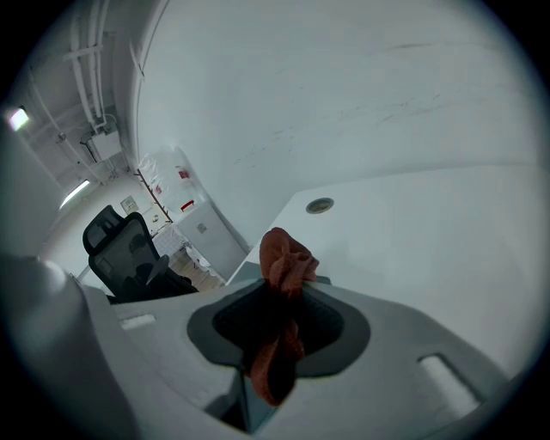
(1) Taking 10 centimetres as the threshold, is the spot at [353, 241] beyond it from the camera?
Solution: Yes.
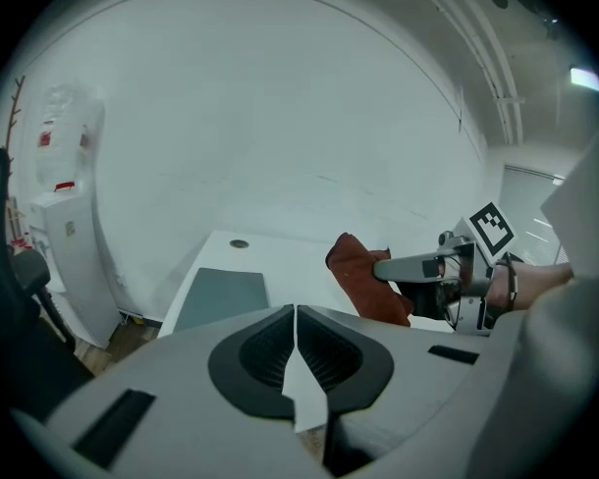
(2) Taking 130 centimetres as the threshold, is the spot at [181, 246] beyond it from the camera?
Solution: No.
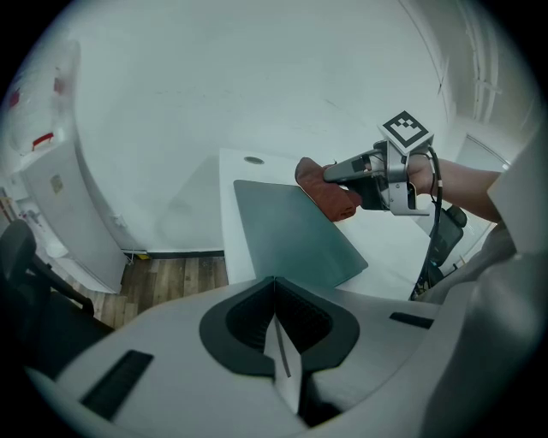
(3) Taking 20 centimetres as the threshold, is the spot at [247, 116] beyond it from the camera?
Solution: Yes.
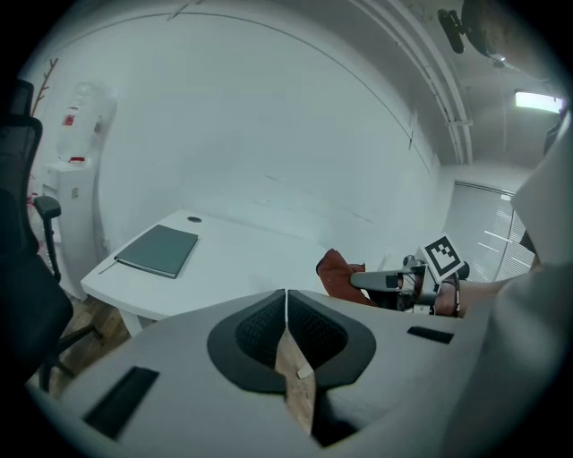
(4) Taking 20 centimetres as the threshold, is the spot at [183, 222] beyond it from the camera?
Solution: Yes.
